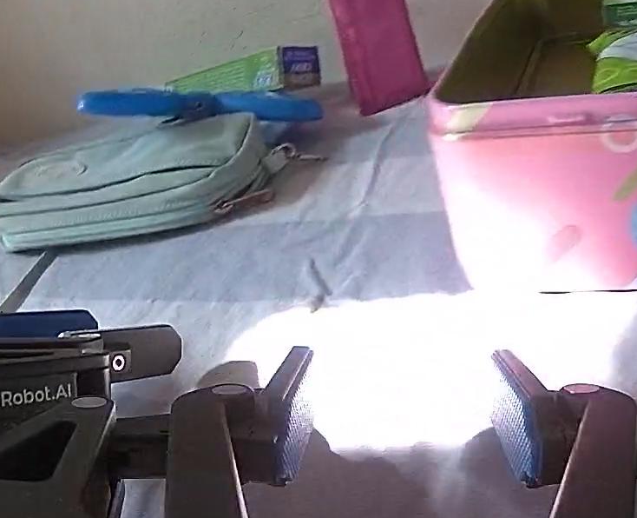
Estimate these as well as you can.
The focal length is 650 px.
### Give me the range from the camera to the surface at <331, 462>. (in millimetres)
183 mm, roughly.

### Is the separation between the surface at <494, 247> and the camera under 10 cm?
no

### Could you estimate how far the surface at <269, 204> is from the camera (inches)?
Roughly 13.6 in.

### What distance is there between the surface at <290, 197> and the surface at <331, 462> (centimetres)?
Close to 18.5 cm.

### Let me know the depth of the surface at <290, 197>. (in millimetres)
Estimated at 343 mm.

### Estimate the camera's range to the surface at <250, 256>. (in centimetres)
Close to 30.2 cm.

